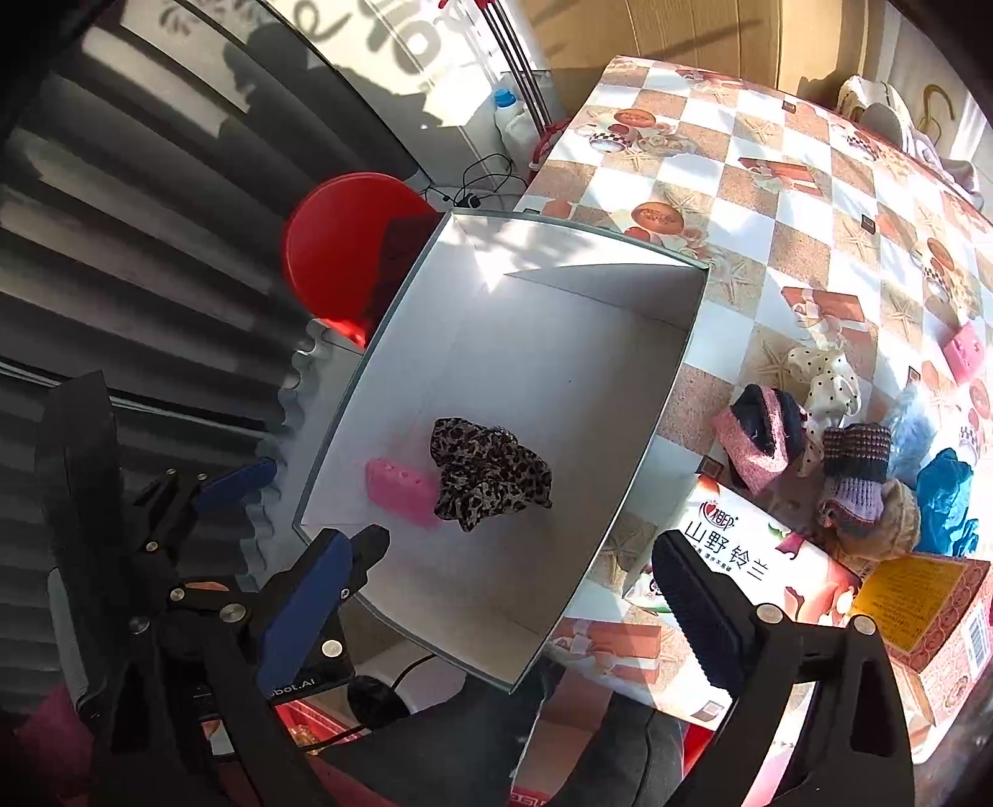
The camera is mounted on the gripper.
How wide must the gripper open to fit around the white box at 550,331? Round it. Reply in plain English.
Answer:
Something like 9 in.
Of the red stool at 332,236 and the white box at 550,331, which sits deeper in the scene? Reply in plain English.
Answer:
The red stool, by depth.
